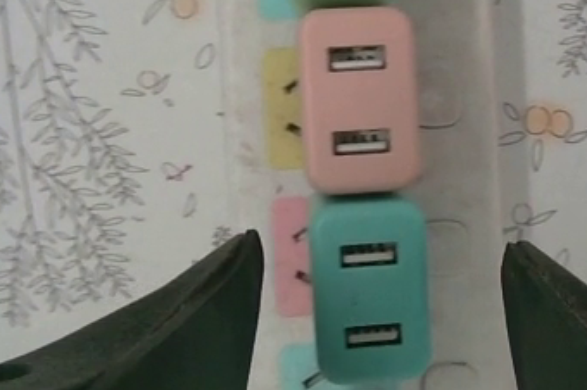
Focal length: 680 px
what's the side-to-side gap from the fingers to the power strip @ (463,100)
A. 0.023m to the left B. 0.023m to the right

B.

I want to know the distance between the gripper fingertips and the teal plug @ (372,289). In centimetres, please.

0.8cm

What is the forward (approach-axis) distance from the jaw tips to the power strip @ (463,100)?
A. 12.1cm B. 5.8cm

B.

